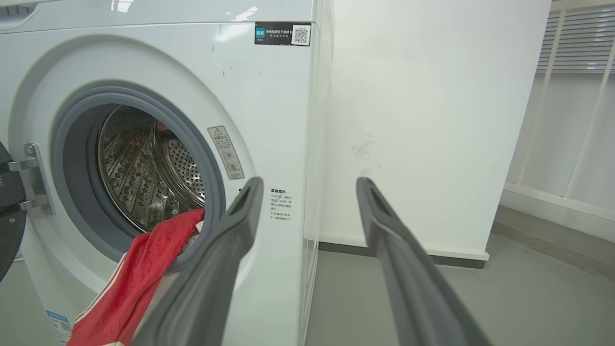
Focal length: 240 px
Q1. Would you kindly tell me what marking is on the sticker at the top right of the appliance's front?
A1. A black-and-white QR code

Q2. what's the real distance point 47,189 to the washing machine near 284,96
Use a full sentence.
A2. The estimated distance from the washing machine near 284,96 to point 47,189 is 0.496 metres.

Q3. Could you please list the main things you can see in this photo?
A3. Washing machine, red cloth, gripper fingers, white wall or panel, grey floor, window blinds

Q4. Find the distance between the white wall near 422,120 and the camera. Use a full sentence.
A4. The camera is separated from the white wall near 422,120 by 0.857 metres.

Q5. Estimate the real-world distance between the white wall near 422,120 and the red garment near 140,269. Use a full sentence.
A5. The red garment near 140,269 lies at a distance from the white wall near 422,120 of about 0.918 metres.

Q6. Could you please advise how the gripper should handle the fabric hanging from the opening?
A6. Pinch it gently and avoid snagging the door

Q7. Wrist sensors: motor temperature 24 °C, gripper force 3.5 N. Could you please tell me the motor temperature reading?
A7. The motor temperature is 24 °C.

